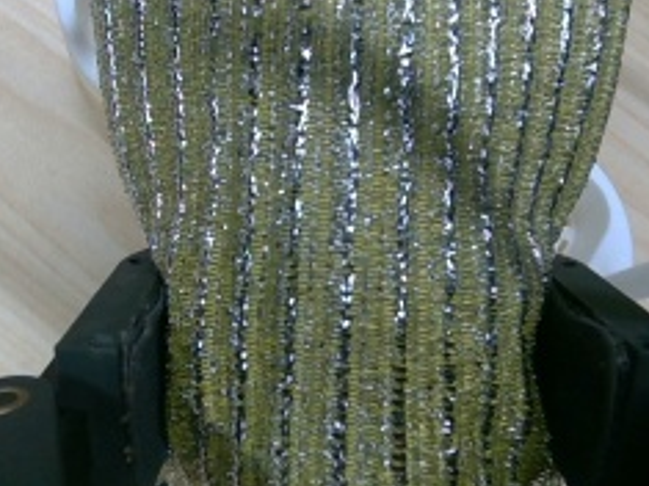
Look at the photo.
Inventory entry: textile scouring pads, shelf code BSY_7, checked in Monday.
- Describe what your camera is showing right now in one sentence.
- A ribbed, yellow-green fabric item with shiny silver stripes fills the middle of the view between two black gripper fingers, with pale wood and parts of something white behind it.
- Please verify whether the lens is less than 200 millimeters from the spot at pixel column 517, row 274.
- yes
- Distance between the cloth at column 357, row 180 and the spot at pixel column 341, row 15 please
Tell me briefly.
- About 19 millimeters apart.
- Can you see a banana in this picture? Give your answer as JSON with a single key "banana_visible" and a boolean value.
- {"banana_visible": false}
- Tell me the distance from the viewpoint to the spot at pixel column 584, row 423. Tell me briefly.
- It's about 75 millimeters away.
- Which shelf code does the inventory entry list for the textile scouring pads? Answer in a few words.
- Shelf code BSY_7
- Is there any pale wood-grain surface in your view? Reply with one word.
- Yes
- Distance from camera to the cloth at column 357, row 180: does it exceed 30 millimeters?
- yes
